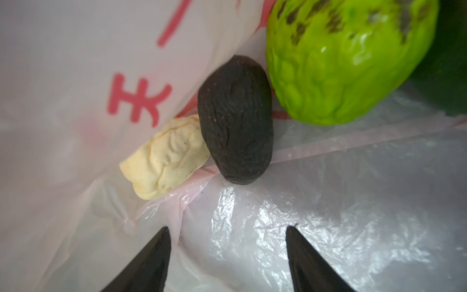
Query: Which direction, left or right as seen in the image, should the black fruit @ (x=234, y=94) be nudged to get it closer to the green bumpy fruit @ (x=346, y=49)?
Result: right
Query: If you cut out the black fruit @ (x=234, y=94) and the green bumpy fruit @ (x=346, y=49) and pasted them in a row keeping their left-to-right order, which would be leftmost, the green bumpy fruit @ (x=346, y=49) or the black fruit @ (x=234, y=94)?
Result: the black fruit
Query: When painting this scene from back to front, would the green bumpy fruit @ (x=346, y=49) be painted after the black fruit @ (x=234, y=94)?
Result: yes
